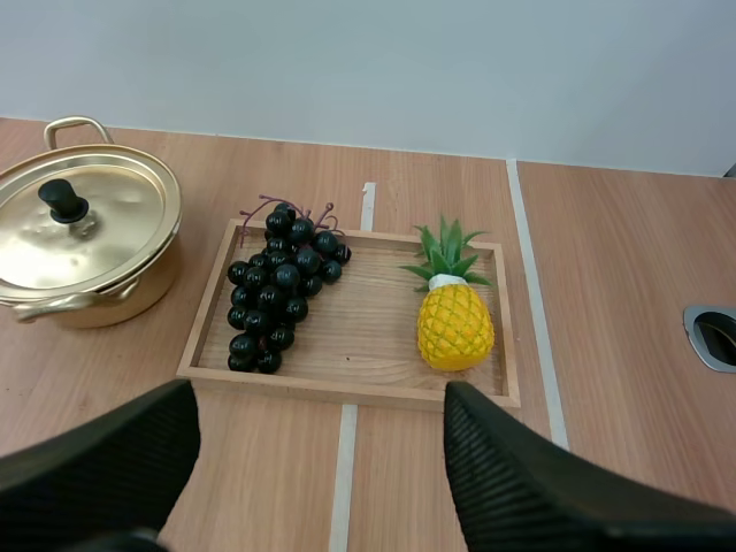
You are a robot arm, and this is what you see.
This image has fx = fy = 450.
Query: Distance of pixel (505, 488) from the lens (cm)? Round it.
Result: The depth is 8 cm.
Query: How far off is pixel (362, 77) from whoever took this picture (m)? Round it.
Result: 0.46 m or so.
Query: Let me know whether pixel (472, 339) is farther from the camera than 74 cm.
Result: No
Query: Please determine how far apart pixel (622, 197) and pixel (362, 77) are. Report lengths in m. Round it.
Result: Roughly 0.32 m.
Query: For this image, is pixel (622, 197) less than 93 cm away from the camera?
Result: Yes
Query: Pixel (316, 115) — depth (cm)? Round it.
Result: I'd estimate 50 cm.
